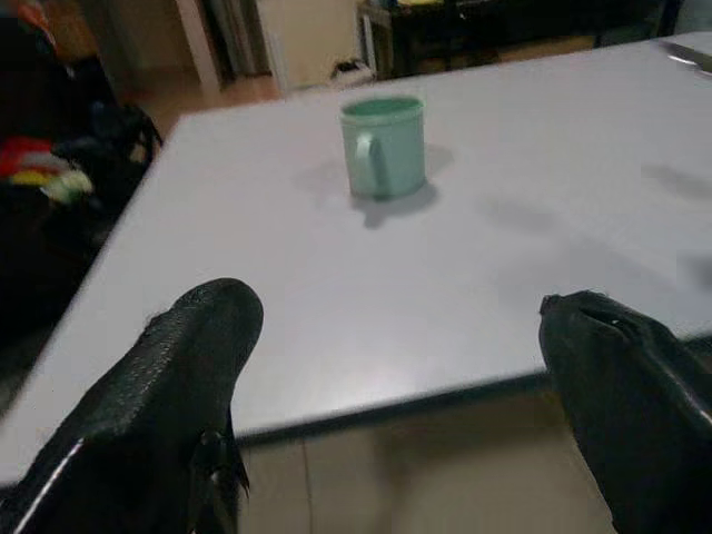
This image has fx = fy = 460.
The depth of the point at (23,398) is 27.2 cm.
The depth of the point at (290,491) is 83.0 cm.
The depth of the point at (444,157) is 48.4 cm.
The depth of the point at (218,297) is 8.7 cm.
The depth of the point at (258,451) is 23.6 cm.
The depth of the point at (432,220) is 38.5 cm.
